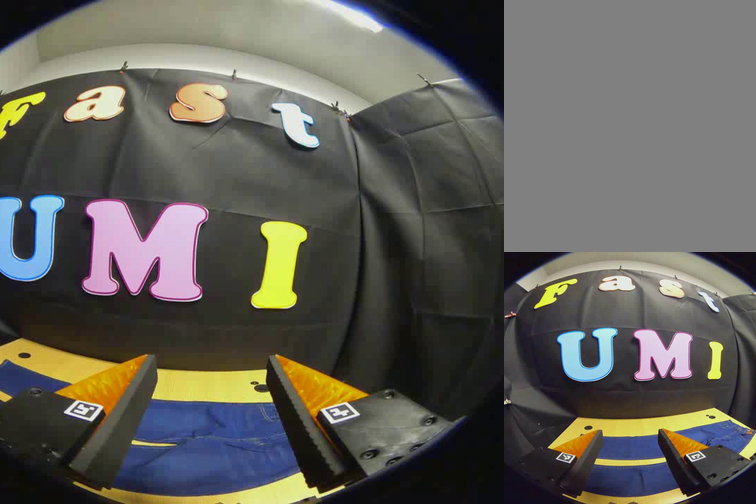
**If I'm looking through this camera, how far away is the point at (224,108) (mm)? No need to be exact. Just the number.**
639

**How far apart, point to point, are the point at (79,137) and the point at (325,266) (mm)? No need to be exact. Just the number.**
940

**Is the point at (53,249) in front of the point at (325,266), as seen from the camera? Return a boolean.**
True

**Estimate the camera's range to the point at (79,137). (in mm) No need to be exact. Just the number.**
446

